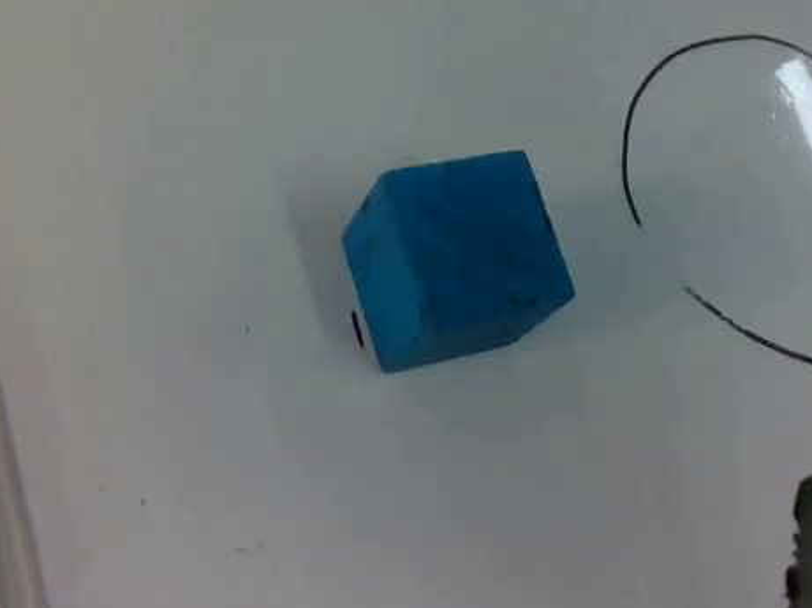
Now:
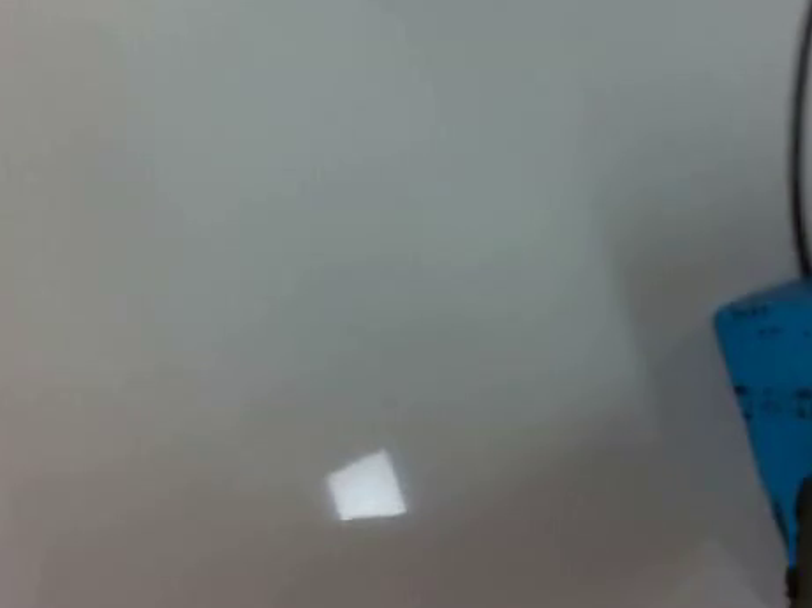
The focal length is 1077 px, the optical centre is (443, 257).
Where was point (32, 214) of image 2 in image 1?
[366, 145]
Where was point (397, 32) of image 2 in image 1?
[483, 108]
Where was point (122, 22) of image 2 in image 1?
[395, 94]
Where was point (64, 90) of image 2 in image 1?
[377, 111]
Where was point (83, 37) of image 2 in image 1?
[383, 97]
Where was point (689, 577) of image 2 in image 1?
[585, 303]
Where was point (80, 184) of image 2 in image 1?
[380, 138]
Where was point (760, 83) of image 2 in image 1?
[619, 143]
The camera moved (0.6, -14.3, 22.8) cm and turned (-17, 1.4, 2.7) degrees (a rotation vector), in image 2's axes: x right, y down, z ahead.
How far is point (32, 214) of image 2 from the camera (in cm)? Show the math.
In image 1: (366, 145)
Lens distortion: small
Without the rotation = (366, 145) rotated by (17, -1.4, -2.7) degrees = (319, -194)
Parallax in y = -194 - 214 = -408 px
Pixels from centre = -194 - 257 = -451 px
Depth = (focal length · move down - pixels from centre · move ahead) / parallax = (1077 · (-14.3) - (-451) · 22.8) / (-408) = (-15401.1 - (-10282.8)) / (-408) = -5118.3 / (-408) = 12.5 cm
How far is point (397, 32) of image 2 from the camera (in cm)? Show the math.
In image 1: (483, 108)
Lens distortion: small
Without the rotation = (483, 108) rotated by (17, -1.4, -2.7) degrees = (443, -243)
Parallax in y = -243 - 32 = -275 px
Pixels from centre = -243 - 257 = -500 px
Depth = (focal length · move down - pixels from centre · move ahead) / parallax = (1077 · (-14.3) - (-500) · 22.8) / (-275) = (-15401.1 - (-11400)) / (-275) = -4001.1 / (-275) = 14.5 cm
